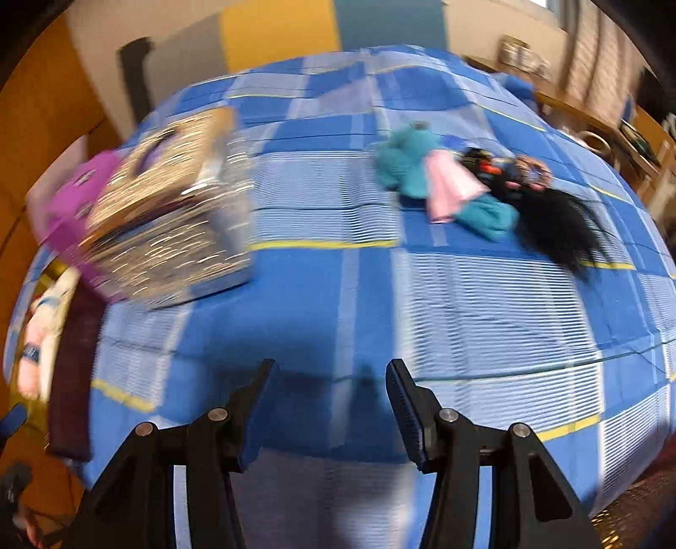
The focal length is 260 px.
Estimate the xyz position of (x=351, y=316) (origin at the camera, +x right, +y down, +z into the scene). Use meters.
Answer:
(0.013, 0.015, 0.177)

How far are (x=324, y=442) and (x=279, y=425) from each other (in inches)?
1.18

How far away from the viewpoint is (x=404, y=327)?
16.8cm

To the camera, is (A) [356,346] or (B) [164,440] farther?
(A) [356,346]

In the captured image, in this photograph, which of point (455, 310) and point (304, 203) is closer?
point (455, 310)

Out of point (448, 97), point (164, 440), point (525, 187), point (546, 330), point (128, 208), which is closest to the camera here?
point (164, 440)

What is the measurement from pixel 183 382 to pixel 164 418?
0.112ft

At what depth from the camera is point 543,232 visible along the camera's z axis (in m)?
0.171

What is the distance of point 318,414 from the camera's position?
5.67 inches

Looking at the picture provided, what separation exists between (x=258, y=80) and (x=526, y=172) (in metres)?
0.642

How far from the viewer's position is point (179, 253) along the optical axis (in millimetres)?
145

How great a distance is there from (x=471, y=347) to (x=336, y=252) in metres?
0.126

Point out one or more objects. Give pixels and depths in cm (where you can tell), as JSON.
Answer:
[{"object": "black hairy toy", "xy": [554, 224]}, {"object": "pink cloth", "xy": [450, 190], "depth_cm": 19.7}]

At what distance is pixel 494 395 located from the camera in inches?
5.26

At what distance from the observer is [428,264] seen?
7.53 inches

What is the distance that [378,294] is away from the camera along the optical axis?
183mm

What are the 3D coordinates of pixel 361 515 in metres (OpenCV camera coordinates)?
(0.016, 0.125, 0.107)

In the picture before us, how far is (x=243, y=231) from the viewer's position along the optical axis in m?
0.167
